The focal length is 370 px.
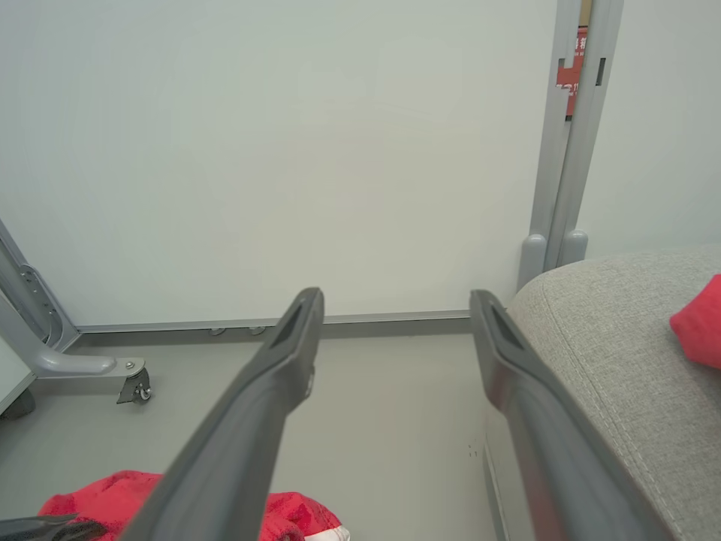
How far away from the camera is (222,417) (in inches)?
2.83

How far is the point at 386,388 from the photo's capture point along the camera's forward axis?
2.178ft

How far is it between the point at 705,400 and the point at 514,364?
218mm

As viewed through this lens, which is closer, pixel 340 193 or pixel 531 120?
pixel 531 120

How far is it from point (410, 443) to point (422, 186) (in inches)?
15.88

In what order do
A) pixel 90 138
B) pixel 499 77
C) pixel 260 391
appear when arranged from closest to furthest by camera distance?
pixel 260 391
pixel 499 77
pixel 90 138

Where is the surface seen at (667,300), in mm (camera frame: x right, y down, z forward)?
(239, 24, 270)

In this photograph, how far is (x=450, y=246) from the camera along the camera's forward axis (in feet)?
2.078

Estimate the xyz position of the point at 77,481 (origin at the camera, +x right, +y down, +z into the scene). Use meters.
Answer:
(-0.448, 0.334, 0.592)

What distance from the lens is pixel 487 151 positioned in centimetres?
54.7

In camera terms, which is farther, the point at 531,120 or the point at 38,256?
the point at 38,256

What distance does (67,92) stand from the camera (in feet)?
1.815

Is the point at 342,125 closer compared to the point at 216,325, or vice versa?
the point at 342,125

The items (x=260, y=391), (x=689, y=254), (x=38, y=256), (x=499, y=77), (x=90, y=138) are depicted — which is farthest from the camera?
(x=38, y=256)

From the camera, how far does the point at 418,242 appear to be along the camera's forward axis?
63.6 cm

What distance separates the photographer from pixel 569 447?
60mm

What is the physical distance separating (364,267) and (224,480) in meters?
0.612

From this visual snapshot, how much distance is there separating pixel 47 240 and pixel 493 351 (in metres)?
0.870

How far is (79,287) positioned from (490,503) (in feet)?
2.714

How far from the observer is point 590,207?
0.577 m

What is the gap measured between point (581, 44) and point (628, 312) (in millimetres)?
398

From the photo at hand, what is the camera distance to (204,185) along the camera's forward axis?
0.616 meters

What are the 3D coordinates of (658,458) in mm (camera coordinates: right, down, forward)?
(167, 106, 193)
